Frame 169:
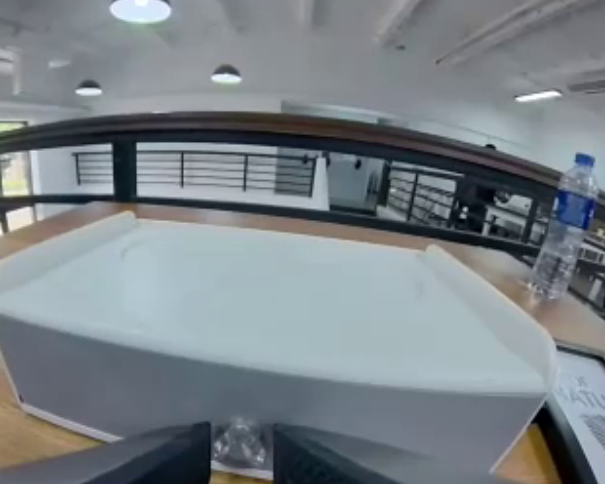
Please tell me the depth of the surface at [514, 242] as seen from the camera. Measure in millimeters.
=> around 805 millimeters
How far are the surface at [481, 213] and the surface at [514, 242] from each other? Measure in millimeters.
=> around 3092 millimeters
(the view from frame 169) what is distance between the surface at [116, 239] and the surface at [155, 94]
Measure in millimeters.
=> around 6512 millimeters
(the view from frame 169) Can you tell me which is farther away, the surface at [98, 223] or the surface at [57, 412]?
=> the surface at [98, 223]
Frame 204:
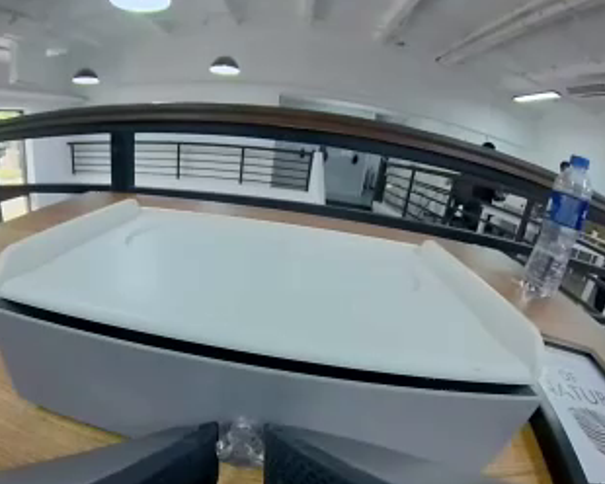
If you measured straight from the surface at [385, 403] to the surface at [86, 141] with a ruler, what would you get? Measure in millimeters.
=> around 7508 millimeters
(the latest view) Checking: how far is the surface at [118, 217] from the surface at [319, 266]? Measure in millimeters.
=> around 133 millimeters
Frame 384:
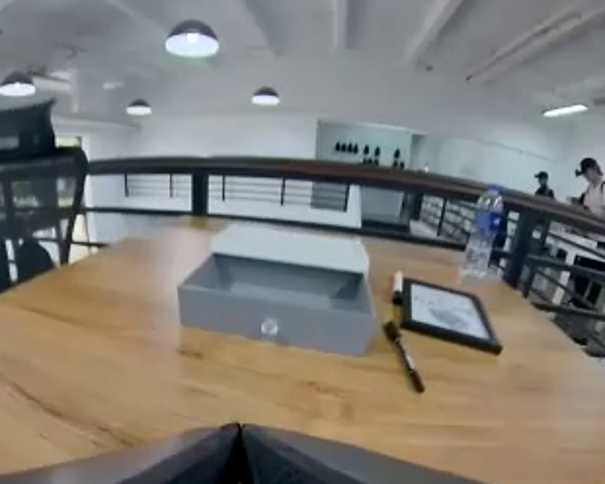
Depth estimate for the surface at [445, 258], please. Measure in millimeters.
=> around 875 millimeters
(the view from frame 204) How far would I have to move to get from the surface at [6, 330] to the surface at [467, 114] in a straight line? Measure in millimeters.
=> around 6706 millimeters
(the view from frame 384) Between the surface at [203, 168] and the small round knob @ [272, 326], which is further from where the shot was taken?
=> the surface at [203, 168]
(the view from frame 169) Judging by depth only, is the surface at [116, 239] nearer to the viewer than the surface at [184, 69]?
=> yep
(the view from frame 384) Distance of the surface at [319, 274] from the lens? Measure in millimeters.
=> around 461 millimeters
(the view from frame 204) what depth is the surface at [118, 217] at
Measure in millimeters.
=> around 171 millimeters
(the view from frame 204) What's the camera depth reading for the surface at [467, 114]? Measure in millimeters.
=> around 5355 millimeters
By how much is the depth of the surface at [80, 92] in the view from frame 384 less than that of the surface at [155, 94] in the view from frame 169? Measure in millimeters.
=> 1143 millimeters
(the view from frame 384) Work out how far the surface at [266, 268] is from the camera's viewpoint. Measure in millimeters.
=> around 460 millimeters
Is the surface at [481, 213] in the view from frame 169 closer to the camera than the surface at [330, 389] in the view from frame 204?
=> nope
